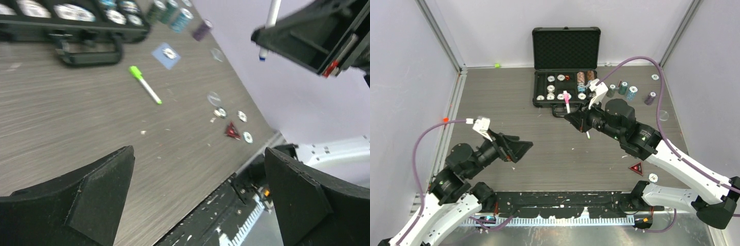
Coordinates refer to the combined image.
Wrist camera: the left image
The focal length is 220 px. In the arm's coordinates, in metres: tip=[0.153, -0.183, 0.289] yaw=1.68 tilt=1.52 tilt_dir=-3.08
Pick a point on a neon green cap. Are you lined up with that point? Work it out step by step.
Neon green cap: at (135, 72)
Going straight down, the gripper lands at: (81, 223)
Error right in the image ~ 0.015 m
Error up in the image ~ 0.326 m
Image right, in the arm's axes = (cos(yaw), sin(yaw)) = (cos(1.68), sin(1.68)) = (-0.109, 0.994)
Image up, in the arm's axes = (-sin(yaw), cos(yaw)) = (-0.994, -0.109)
Move = error right * image right + error up * image up = 0.015 * (-0.109, 0.994) + 0.326 * (-0.994, -0.109) = (-0.326, -0.021) m
Goal = tip + move = (0.153, -0.183) + (-0.326, -0.021) = (-0.173, -0.204) m
Length of the move = sqrt((-0.326)**2 + (-0.021)**2) = 0.327 m
Lined up (within 0.02 m)? 0.327 >= 0.02, so no
